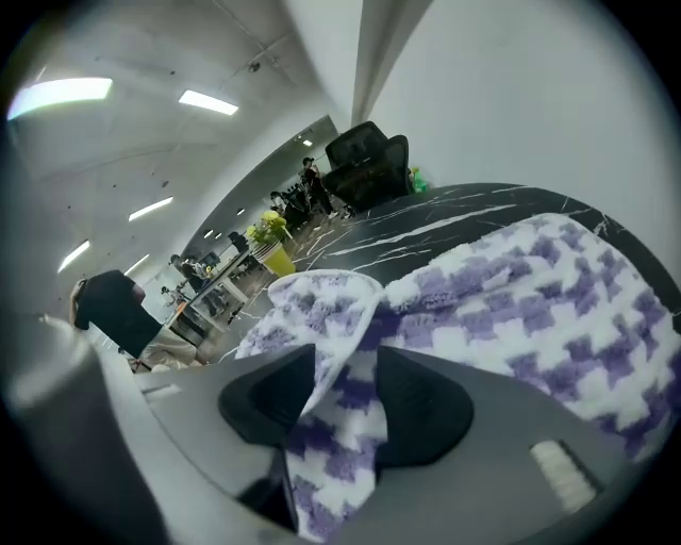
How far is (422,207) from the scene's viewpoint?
315 mm

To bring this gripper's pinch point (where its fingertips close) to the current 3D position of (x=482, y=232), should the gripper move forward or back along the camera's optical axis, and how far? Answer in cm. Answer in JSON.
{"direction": "forward", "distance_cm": 6.7}

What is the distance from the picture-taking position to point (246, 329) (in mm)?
317

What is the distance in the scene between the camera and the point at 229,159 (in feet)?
9.552

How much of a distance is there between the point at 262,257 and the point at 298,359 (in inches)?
13.25

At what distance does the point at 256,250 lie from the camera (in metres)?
0.350

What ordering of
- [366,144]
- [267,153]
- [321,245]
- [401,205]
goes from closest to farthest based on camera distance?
1. [401,205]
2. [321,245]
3. [366,144]
4. [267,153]

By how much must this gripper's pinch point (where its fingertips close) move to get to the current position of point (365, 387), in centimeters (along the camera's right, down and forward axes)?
(2.4, 4.3, 0.4)

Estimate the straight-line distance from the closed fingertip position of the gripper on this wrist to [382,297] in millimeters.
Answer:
62

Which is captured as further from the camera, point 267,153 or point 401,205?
point 267,153

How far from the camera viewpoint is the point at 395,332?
0.135 m

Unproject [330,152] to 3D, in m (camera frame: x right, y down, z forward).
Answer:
(-0.076, -0.611, 0.747)

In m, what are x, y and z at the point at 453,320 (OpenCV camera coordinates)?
(0.088, 0.043, 0.112)

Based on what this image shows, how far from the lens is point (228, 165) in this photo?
299.9cm

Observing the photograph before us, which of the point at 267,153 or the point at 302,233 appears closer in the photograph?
the point at 267,153

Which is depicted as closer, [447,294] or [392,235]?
[447,294]

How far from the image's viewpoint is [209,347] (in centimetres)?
212.2

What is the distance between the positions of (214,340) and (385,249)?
3.326 metres

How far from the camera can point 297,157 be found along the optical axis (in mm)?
3688

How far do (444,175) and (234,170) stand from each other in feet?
14.369

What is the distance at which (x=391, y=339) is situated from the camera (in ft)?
0.434

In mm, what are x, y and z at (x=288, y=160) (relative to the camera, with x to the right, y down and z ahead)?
(-1491, -2871, 3700)

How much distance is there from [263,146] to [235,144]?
2.305 ft

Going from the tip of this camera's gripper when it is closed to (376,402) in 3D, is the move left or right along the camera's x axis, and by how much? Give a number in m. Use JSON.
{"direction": "right", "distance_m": 0.030}

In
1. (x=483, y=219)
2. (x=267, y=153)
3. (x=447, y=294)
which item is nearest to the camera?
(x=447, y=294)

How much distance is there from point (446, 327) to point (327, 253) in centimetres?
31.5

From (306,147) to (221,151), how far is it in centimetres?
213.4
